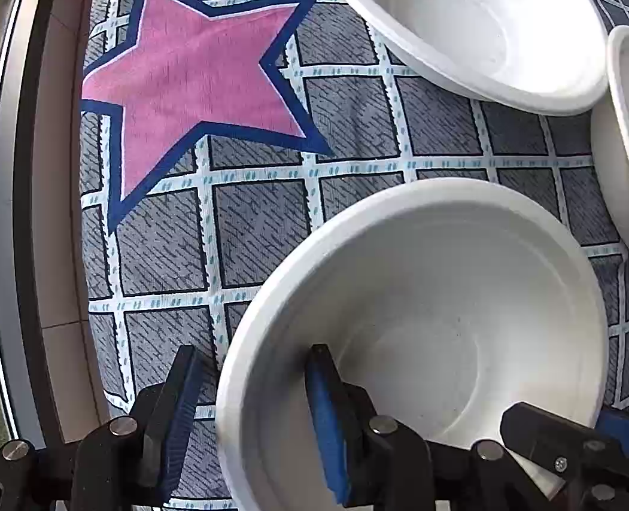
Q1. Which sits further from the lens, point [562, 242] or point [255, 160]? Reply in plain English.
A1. Point [255, 160] is farther.

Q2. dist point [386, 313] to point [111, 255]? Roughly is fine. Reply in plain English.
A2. 10 centimetres

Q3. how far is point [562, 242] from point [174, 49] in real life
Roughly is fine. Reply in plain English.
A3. My estimate is 16 centimetres.

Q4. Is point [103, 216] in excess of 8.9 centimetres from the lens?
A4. Yes

